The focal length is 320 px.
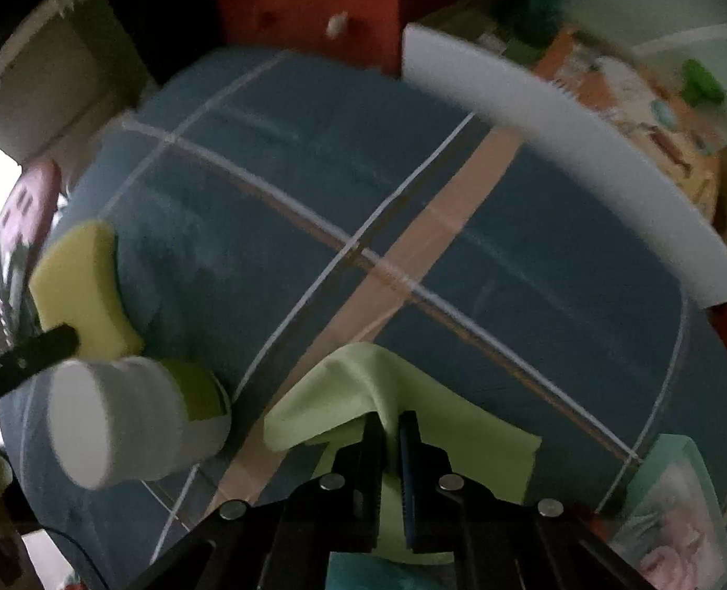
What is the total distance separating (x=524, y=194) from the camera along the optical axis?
0.22 metres

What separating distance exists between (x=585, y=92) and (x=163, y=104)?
450mm

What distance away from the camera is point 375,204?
0.723ft

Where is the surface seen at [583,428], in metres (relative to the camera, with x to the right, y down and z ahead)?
(0.152, 0.088, 0.170)

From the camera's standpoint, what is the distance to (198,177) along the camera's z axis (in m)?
0.23

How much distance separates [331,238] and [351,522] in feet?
0.58

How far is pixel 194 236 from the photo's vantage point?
0.717 feet

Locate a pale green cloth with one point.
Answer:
(360, 385)

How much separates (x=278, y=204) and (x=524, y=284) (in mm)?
181

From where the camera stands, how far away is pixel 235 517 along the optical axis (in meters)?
0.06

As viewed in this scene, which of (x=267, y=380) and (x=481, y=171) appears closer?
(x=267, y=380)

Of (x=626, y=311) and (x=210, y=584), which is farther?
(x=626, y=311)

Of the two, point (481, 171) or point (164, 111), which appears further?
point (164, 111)

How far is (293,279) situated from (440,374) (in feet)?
0.36

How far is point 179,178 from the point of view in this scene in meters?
0.24

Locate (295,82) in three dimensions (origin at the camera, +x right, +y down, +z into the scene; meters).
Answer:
(-0.071, -0.217, 0.269)

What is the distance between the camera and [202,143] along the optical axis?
24.9 centimetres

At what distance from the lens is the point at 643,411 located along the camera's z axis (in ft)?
0.55
